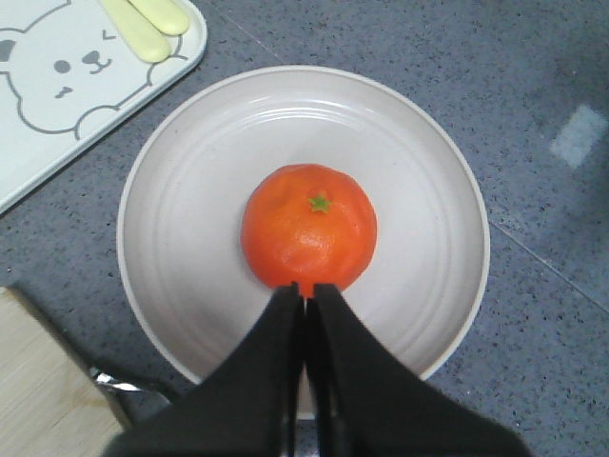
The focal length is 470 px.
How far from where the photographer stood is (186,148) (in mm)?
278

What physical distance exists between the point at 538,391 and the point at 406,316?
7.9cm

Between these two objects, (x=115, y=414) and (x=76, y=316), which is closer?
(x=115, y=414)

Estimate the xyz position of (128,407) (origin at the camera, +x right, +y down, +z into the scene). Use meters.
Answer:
(-0.087, 0.099, 0.232)

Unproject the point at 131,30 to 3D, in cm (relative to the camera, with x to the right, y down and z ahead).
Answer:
(-11.4, -11.6, 31.0)

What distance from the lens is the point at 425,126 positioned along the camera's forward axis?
0.285 meters

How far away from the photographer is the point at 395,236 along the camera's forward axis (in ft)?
0.930

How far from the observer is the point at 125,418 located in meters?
0.225

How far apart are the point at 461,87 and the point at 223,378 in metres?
0.300

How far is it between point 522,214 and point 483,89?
0.304 feet

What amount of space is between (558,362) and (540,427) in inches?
1.44

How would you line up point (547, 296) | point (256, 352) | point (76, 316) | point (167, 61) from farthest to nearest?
point (167, 61), point (547, 296), point (76, 316), point (256, 352)

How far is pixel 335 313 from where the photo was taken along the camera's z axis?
0.104 m

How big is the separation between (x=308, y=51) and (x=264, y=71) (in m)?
0.058

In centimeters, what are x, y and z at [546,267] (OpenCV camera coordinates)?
(14.6, 3.6, 28.4)

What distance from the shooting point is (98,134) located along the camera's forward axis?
278 mm

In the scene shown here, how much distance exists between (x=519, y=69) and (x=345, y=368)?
32.1 centimetres

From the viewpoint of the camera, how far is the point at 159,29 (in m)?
0.312

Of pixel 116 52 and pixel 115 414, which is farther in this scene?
pixel 116 52

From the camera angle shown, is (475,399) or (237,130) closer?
(475,399)

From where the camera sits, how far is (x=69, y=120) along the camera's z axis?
288mm

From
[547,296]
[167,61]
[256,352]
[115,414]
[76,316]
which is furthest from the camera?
[167,61]

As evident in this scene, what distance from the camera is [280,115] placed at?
0.978 feet
